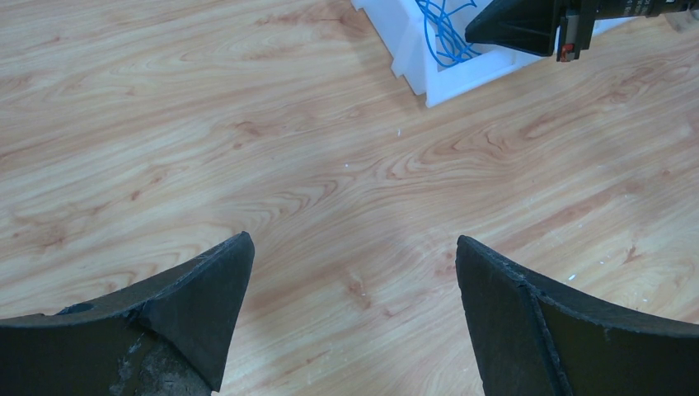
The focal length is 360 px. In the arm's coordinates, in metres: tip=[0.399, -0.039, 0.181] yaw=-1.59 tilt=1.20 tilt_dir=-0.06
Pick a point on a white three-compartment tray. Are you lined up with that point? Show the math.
White three-compartment tray: pixel (396, 16)
Where the gripper would land, going straight down: (333, 279)
Gap right in the picture: about 0.047 m
Gap up in the picture: about 0.223 m
Picture right, in the arm's axes = (cos(yaw), sin(yaw)) = (cos(-1.59), sin(-1.59)) = (-0.019, -1.000)
Picture up, in the arm's axes = (-sin(yaw), cos(yaw)) = (1.000, -0.019)
Move = gap right * picture right + gap up * picture up = 0.047 * (-0.019, -1.000) + 0.223 * (1.000, -0.019) = (0.222, -0.051) m
New position = tip + move = (0.399, -0.039) + (0.222, -0.051) = (0.621, -0.090) m
Length of the move = sqrt(0.222^2 + (-0.051)^2) = 0.228 m
Lined up (within 0.02 m)? 0.228 >= 0.02, so no
